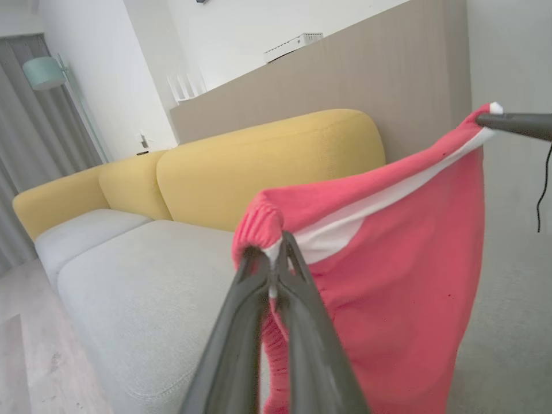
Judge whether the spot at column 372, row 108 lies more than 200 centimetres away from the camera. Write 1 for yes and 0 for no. 0
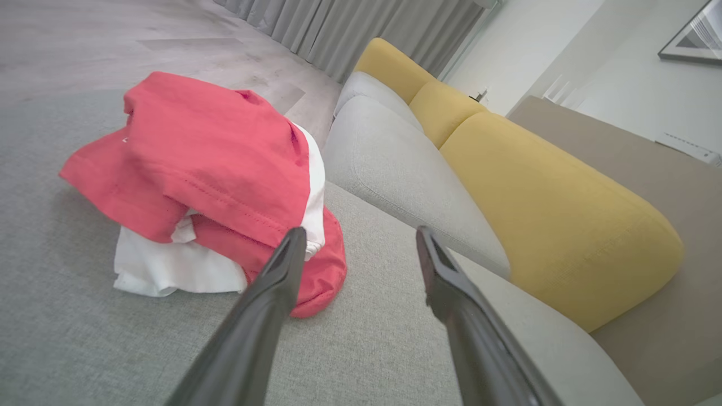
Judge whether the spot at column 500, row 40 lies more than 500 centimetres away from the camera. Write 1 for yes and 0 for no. 0
